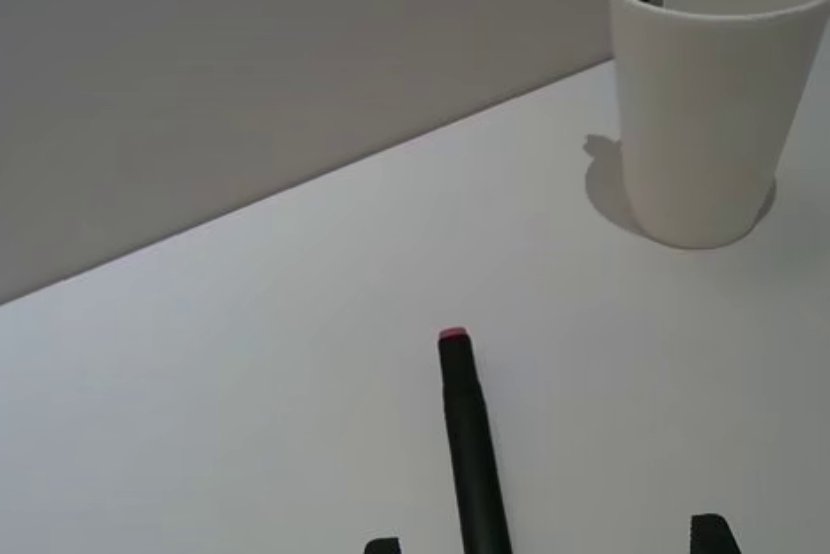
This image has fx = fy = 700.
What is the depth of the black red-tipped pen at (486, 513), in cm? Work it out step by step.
Real size ~ 1.6 cm
Endpoints: (458, 518), (506, 511)
Size in pixels = sqrt((506 - 458)**2 + (518 - 511)**2) = 49 px
Distance = focal length * real size / size in pixels = 700 * 1.6 / 49 = 22.9 cm
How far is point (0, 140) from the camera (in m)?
0.281
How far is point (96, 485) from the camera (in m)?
0.249
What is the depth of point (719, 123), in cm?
26.5
